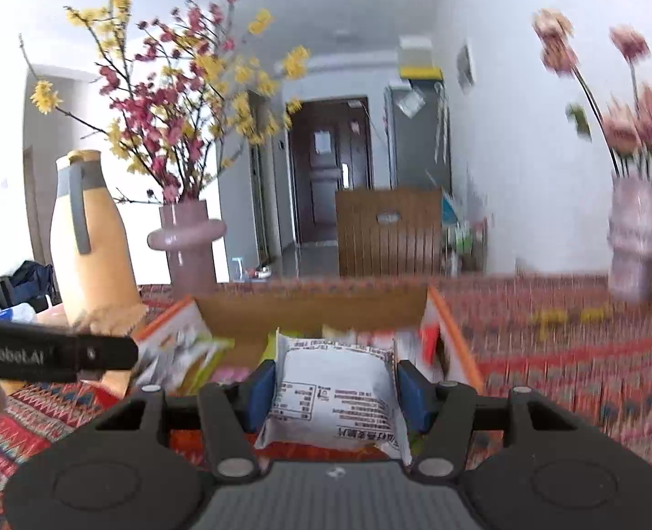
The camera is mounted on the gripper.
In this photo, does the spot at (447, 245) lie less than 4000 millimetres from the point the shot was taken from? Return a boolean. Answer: True
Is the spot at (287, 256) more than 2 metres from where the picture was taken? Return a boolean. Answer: True
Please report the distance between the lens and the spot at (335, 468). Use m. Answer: Estimated at 0.053 metres.
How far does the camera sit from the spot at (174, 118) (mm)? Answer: Depth: 457 millimetres.
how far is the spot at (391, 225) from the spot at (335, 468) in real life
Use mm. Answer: Straight line: 1170 millimetres.
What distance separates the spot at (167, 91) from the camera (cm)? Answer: Estimated at 41.2 centimetres.
